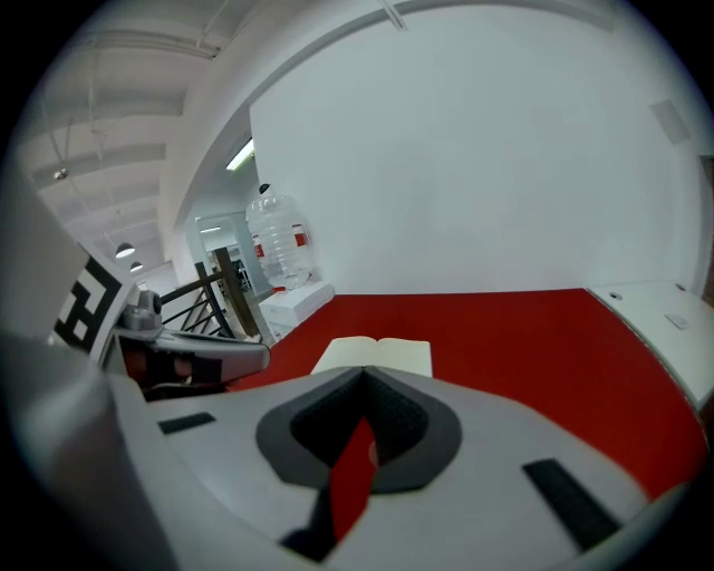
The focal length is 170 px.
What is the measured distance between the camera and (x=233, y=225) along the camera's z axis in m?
3.697

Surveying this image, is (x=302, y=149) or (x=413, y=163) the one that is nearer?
(x=413, y=163)

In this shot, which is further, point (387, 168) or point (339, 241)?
point (339, 241)

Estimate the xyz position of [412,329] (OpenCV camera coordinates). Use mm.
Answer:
(163, 142, 503)

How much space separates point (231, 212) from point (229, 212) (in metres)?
0.062

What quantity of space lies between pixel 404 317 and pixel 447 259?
288 mm

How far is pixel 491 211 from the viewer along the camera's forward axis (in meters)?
0.483

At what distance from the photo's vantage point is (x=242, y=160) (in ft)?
8.095

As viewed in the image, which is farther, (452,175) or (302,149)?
(302,149)

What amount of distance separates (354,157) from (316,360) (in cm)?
78.4

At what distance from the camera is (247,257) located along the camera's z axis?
159.90 inches

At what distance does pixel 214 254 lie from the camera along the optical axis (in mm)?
1570

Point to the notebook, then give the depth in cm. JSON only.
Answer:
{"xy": [374, 355], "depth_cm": 42.6}

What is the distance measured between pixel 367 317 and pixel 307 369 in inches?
11.47

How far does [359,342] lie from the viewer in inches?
19.05

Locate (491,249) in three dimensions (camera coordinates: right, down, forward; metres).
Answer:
(0.490, -0.129, 0.528)

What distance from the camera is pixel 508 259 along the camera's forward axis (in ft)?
1.672

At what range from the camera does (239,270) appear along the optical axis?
4.289 meters
